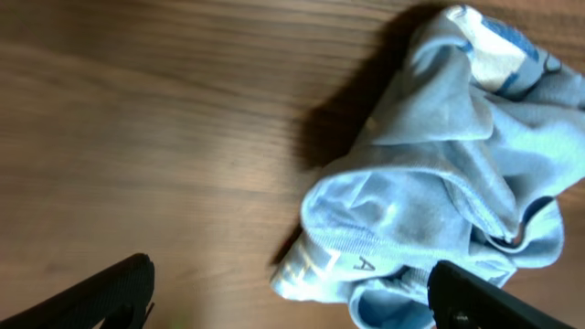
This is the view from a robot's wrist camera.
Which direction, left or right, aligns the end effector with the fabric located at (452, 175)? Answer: right
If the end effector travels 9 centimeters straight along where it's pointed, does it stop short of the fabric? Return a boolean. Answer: false
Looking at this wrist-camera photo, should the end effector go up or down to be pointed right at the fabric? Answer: up
